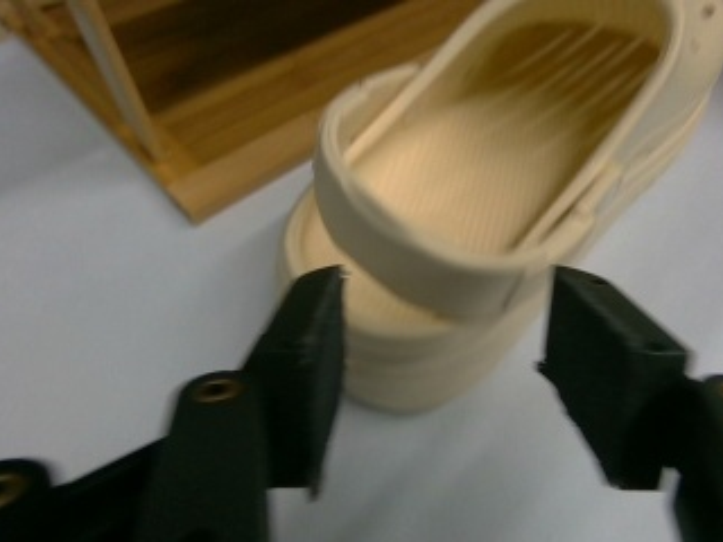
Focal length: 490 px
depth excess of point (14, 398) over point (340, 220) (cm): 5
point (617, 497) camera distance (cm): 16
the heel strap at (423, 265) camera distance (cm): 12
